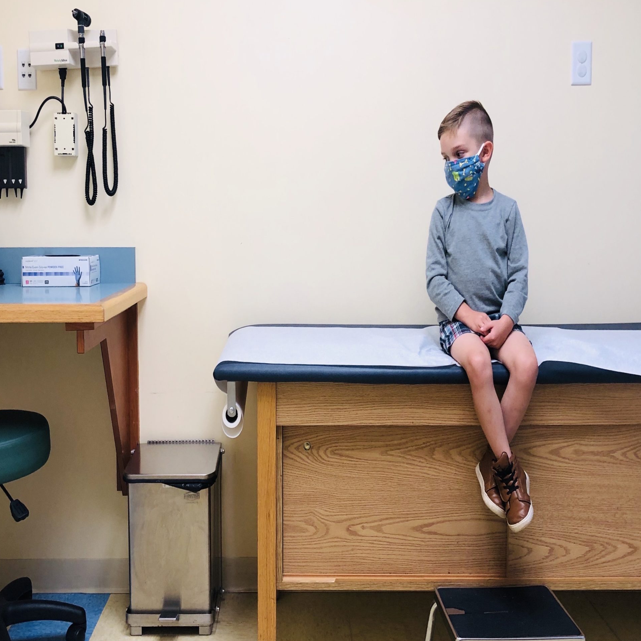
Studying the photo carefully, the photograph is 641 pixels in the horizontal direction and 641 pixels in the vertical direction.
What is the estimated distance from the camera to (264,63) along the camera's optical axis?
194cm

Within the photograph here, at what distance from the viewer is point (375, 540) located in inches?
64.6

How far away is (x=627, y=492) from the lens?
1659 millimetres

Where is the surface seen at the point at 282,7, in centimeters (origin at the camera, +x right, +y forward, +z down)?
(-11, 192, -92)

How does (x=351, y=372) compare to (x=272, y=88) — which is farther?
(x=272, y=88)

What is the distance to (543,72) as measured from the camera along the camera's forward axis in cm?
197

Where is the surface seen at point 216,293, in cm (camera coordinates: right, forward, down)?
(-32, 200, -8)

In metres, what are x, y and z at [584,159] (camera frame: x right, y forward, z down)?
(0.78, 2.01, -0.48)

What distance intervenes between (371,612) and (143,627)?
0.65m

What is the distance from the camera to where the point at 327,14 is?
75.9 inches

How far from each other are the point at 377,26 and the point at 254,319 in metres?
0.94

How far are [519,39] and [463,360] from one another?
3.44ft

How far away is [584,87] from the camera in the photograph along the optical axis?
1987mm

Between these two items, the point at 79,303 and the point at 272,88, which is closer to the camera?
the point at 79,303

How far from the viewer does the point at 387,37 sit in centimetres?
194

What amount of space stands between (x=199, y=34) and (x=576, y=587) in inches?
71.0

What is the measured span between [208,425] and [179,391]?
139 millimetres

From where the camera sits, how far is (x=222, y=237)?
6.52 ft

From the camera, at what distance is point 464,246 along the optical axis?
1.71 metres

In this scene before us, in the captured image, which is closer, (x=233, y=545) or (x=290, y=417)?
(x=290, y=417)

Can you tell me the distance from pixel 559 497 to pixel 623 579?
0.86ft
